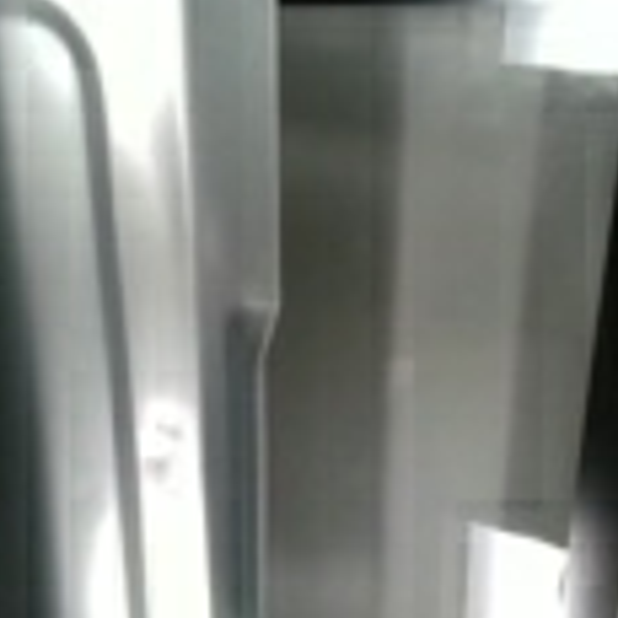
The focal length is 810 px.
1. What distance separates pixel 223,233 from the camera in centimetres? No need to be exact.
20
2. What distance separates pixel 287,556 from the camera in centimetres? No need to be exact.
32
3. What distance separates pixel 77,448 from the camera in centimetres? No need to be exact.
23
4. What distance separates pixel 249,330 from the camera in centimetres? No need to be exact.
20
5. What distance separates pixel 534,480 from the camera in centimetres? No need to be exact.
29
